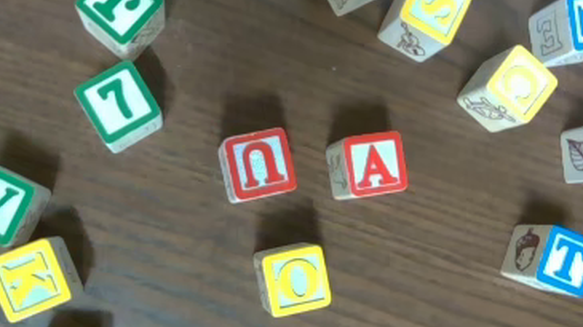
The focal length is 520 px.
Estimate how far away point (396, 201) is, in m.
0.284
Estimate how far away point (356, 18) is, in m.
0.280
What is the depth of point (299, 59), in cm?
27.7
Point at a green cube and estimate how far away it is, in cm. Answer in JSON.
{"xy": [114, 94], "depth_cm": 23.6}
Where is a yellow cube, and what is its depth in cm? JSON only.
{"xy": [291, 270], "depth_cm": 24.6}
